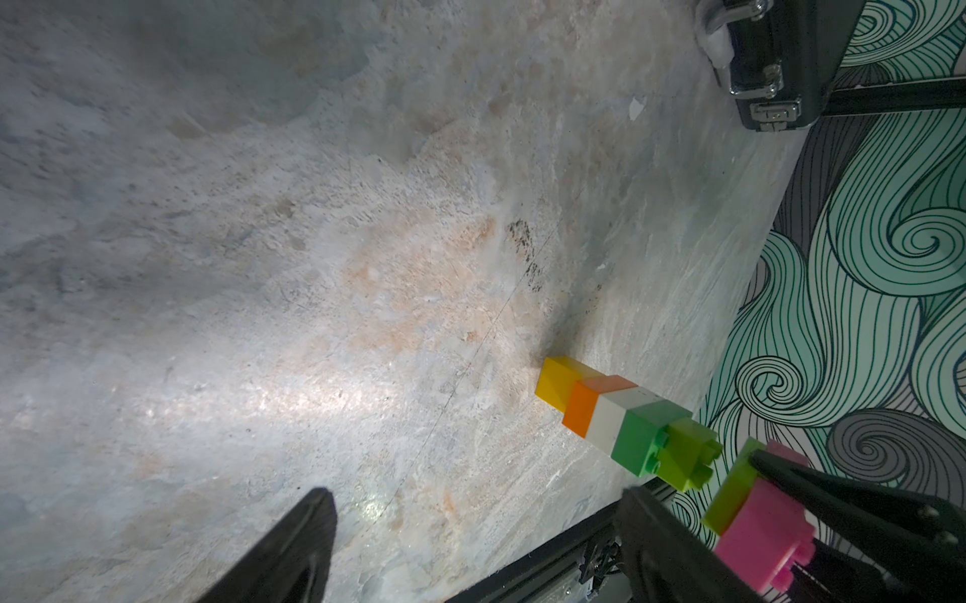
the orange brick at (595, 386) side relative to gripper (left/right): Right
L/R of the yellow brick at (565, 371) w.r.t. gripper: Right
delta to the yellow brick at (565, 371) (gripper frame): Right: 6.7 cm, down: 6.9 cm, forward: 14.8 cm
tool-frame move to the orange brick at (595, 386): Right: 8.2 cm, down: 6.4 cm, forward: 12.5 cm
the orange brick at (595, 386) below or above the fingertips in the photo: Above
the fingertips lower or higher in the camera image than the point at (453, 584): Higher
